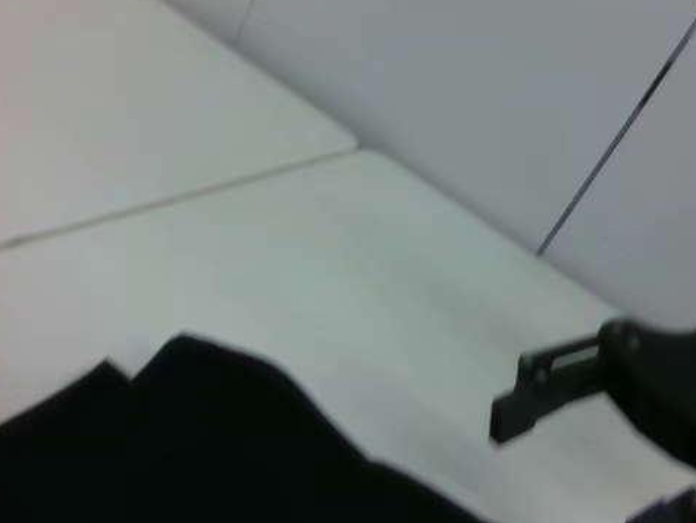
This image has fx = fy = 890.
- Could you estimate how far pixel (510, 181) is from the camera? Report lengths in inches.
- Close to 32.6 in.
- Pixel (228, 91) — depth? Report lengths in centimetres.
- Estimated at 80.6 cm.
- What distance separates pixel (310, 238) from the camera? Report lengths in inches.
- Maybe 25.2 in.
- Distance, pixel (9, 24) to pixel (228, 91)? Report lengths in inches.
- ~7.6 in
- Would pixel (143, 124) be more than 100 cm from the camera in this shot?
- no
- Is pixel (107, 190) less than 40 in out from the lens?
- yes
